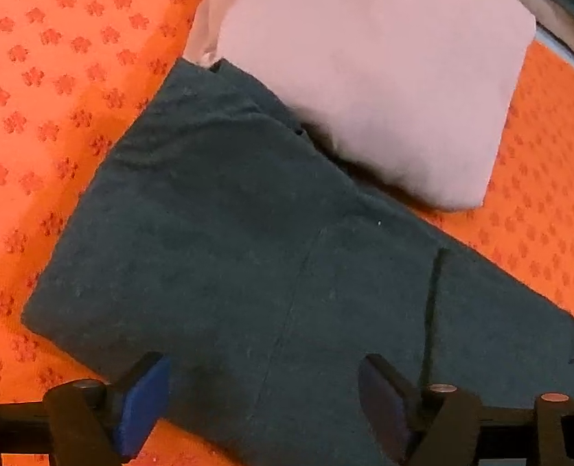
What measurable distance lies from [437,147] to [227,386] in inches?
6.71

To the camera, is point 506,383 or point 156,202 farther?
point 506,383

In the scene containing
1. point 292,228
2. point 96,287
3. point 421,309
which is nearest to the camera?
point 96,287

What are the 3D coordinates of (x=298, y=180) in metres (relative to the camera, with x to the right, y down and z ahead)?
(0.005, -0.024, 0.235)

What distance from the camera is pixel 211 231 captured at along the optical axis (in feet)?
0.731

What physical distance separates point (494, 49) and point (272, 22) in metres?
0.159

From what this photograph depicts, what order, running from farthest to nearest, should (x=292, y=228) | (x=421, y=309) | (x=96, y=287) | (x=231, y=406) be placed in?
(x=421, y=309), (x=292, y=228), (x=231, y=406), (x=96, y=287)

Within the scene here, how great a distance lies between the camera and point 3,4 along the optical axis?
0.233 meters

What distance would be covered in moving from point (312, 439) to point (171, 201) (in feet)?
0.405

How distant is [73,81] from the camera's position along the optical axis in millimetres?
240

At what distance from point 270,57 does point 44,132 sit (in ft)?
0.376

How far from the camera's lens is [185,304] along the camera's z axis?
0.686 ft

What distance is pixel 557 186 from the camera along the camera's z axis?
16.38 inches

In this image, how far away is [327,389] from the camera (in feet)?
0.762

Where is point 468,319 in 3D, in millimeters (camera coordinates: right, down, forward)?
(107, 50, 286)

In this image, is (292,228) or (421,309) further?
(421,309)

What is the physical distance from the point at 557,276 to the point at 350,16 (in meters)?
0.267

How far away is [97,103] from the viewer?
0.796 feet

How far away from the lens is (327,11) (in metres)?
0.250

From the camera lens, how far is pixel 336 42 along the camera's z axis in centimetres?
24.6

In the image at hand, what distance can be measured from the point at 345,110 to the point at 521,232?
20.5cm

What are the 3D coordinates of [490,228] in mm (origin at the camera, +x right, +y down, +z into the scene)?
(146, -3, 350)

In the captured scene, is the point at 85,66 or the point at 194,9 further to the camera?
the point at 194,9
